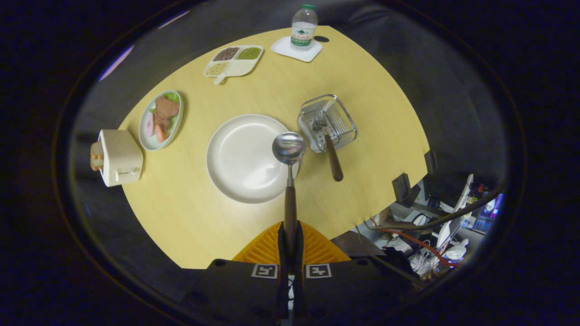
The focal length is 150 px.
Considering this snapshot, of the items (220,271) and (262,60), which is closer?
(220,271)

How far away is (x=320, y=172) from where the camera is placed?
33.6 cm

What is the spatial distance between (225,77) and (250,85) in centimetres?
8.9

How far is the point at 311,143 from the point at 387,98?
311mm

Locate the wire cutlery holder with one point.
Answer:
(327, 122)

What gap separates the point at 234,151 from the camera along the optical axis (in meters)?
0.319

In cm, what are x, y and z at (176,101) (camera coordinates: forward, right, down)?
(28.0, -33.3, -22.2)

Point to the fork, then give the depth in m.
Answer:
(328, 147), 0.247 m

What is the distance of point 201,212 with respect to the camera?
0.326m

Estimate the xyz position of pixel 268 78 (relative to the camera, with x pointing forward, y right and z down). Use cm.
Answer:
(31.8, -6.3, -27.3)

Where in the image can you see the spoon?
(289, 156)

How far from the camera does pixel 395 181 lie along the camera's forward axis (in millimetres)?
336

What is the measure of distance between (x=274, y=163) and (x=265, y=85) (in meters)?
0.233

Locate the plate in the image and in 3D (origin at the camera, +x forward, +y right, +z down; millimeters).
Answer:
(242,158), at (321, -113, -27)

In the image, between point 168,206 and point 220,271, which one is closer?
point 220,271

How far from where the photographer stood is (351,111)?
334 millimetres

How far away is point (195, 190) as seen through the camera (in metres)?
0.323

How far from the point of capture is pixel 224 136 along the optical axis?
1.021ft

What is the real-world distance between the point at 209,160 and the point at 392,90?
585 mm

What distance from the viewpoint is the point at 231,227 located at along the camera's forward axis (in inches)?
13.06
